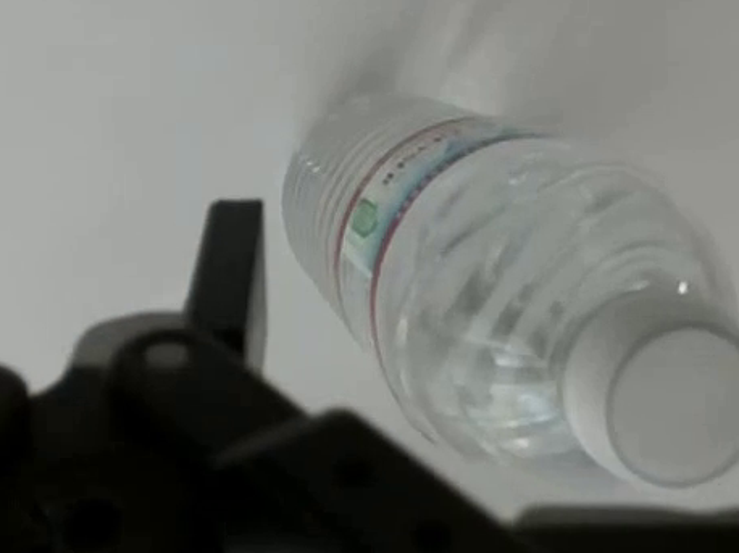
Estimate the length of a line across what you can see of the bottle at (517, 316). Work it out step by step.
True span ≈ 5.7 cm
Endpoints: (476, 457), (570, 142)
Span in pixels = √((570 - 476)² + (457 - 142)²) = 329 px
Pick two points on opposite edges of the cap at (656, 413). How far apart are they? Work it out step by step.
True span ≈ 2.2 cm
Endpoints: (641, 482), (679, 319)
Span in pixels = √((679 - 641)² + (482 - 319)²) = 167 px
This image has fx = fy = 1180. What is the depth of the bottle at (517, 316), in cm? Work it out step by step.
Depth = focal length · true span / span in pixels = 1180 · 5.7 / 329 = 20.4 cm
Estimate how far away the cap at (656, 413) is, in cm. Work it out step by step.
Depth = focal length · true span / span in pixels = 1180 · 2.2 / 167 = 15.5 cm
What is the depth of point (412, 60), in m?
0.355
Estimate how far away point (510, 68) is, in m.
0.360
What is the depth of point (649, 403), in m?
0.158
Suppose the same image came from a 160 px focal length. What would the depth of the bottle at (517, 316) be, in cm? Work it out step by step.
Depth = focal length · true span / span in pixels = 160 · 5.7 / 329 = 2.8 cm
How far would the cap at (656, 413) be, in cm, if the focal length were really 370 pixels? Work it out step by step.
Depth = focal length · true span / span in pixels = 370 · 2.2 / 167 = 4.9 cm
